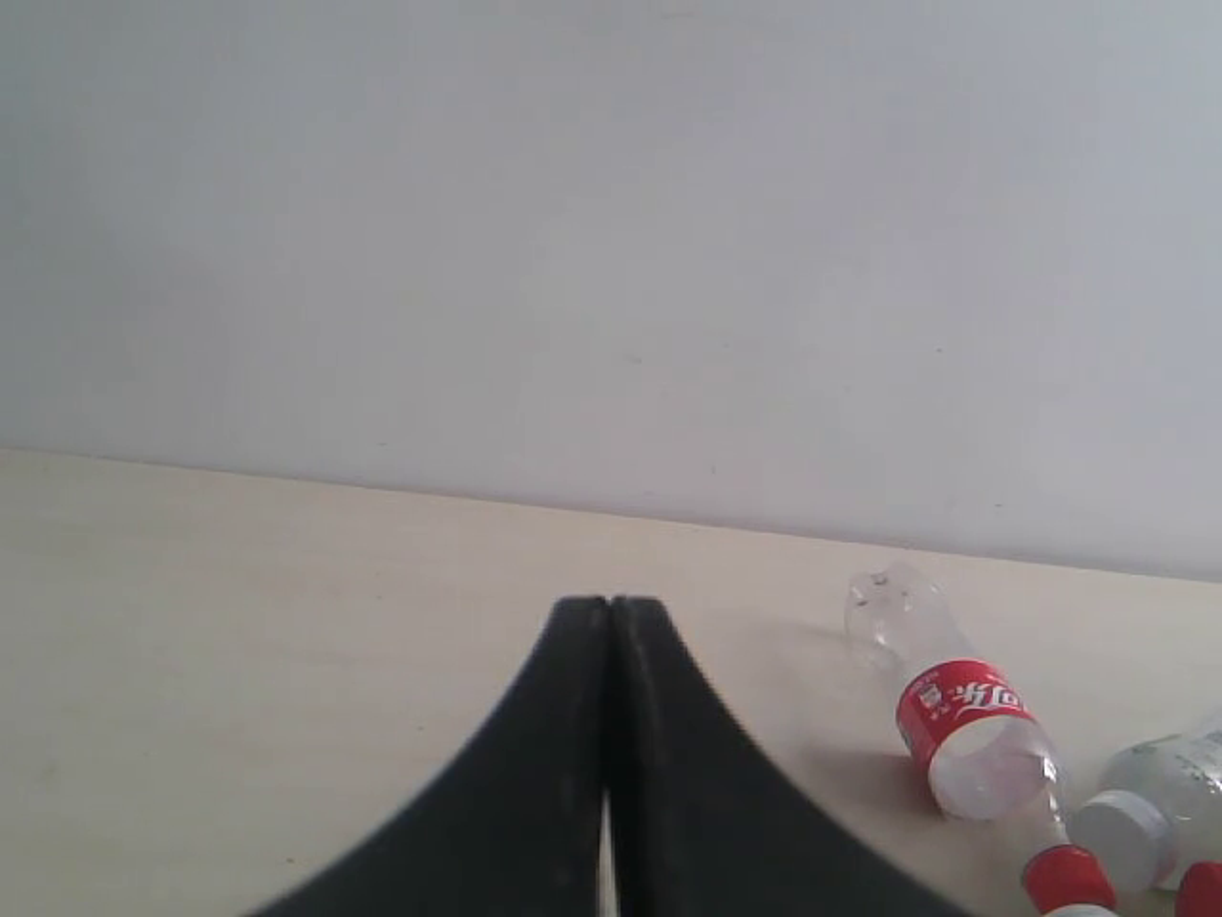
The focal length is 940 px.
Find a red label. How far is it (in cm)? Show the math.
Position in the image: (961, 692)
Edge pixels: (902, 731), (1006, 682)
Size in pixels = √((1006 - 902)² + (731 - 682)²) = 115 px
True size ≈ 5.5 cm
Distance from the camera = focal length · true size / size in pixels = 940 · 5.5 / 115 = 45.0 cm
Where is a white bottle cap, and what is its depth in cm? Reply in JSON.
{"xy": [1117, 826], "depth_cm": 42.4}
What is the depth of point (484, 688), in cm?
48.9
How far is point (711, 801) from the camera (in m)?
0.073
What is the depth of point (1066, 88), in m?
0.649
